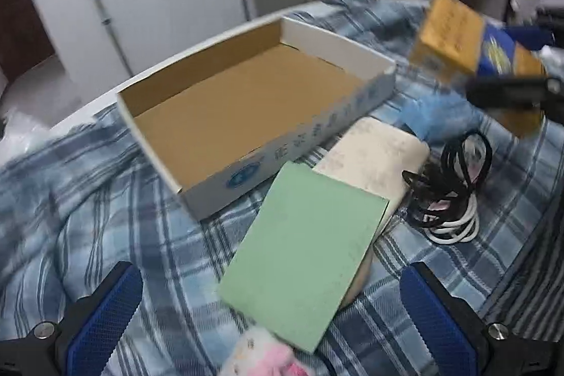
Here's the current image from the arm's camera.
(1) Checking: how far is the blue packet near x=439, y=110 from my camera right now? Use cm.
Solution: The camera is 24.1 cm from the blue packet near x=439, y=110.
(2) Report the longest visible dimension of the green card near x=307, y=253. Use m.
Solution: close to 0.095 m
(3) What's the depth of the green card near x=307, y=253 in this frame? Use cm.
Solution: Somewhere near 17.1 cm.
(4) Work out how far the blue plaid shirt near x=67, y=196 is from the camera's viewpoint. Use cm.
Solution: That's 24.6 cm.
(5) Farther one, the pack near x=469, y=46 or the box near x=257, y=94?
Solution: The box is deeper.
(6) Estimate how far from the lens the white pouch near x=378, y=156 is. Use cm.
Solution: 24.1 cm or so.
